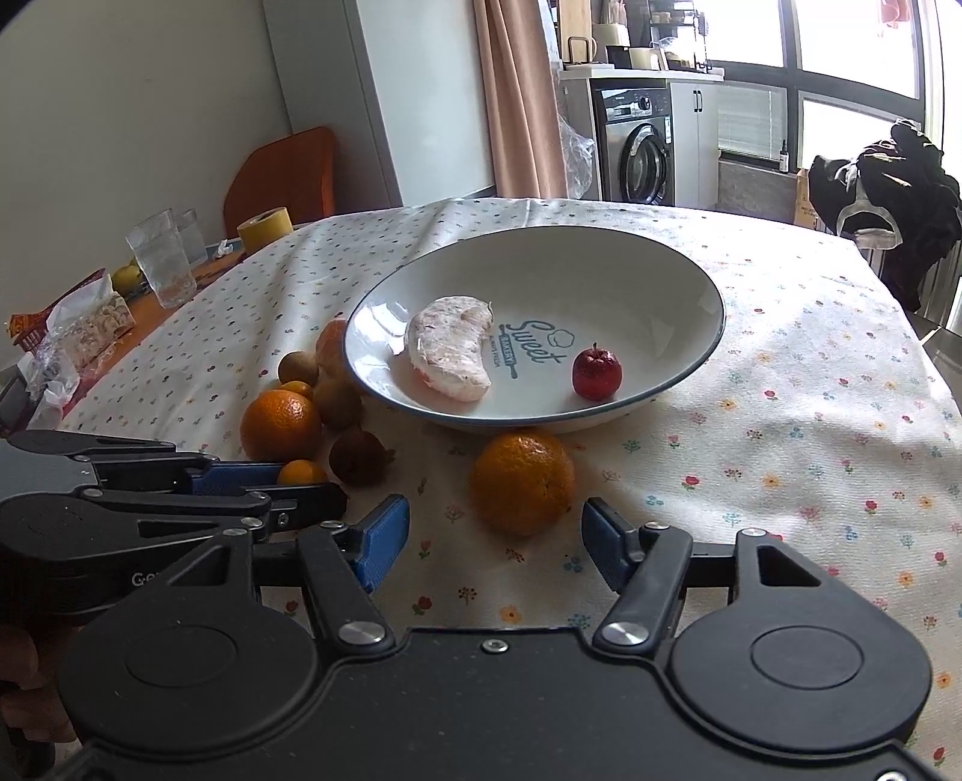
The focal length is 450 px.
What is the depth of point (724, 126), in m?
2.077
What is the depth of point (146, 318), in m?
0.485
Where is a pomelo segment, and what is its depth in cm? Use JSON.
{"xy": [448, 355], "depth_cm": 23.1}
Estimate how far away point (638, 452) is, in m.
0.192
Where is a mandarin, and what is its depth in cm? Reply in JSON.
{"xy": [522, 484], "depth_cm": 15.1}
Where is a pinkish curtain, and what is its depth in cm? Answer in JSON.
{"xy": [516, 97], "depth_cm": 103.4}
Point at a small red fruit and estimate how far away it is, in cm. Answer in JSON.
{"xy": [596, 373], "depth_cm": 20.2}
